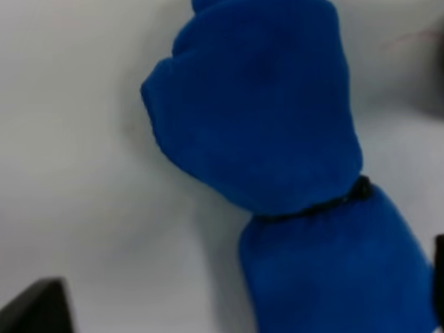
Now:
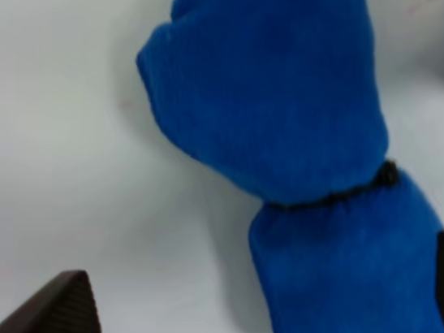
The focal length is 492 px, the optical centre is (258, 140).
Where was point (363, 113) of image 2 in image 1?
[338, 134]
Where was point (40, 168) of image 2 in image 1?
[48, 187]
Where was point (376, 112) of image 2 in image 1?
[349, 134]
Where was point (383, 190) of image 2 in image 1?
[357, 203]
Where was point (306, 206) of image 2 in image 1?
[290, 217]
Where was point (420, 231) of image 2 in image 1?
[390, 240]
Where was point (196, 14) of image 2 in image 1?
[195, 49]
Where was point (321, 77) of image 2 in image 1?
[302, 104]
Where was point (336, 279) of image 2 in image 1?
[317, 283]
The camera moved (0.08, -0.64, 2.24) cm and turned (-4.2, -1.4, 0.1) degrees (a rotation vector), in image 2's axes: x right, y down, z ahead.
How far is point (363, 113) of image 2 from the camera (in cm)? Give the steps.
In image 1: (338, 134)
Lens distortion: small
With the camera's turn undone = (338, 134) rotated by (4.2, 1.4, -0.1) degrees = (351, 98)
Disparity in y = 98 - 113 = -15 px
Pixels from centre = 98 - 140 = -42 px
Depth = (focal length · move down - pixels from centre · move ahead) / disparity = (492 · (-0.64) - (-42) · 2.24) / (-15) = (-314.88 - (-94.08)) / (-15) = -220.8 / (-15) = 14.7 cm
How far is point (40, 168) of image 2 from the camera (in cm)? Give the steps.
In image 1: (48, 187)
Lens distortion: small
With the camera's turn undone = (48, 187) rotated by (4.2, 1.4, -0.1) degrees = (63, 151)
Disparity in x = 63 - 40 = 23 px
Pixels from centre = 63 - 258 = -195 px
Depth = (focal length · move right - pixels from centre · move ahead) / disparity = (492 · 0.08 - (-195) · 2.24) / 23 = (39.36 - (-436.8)) / 23 = 476.16 / 23 = 20.7 cm
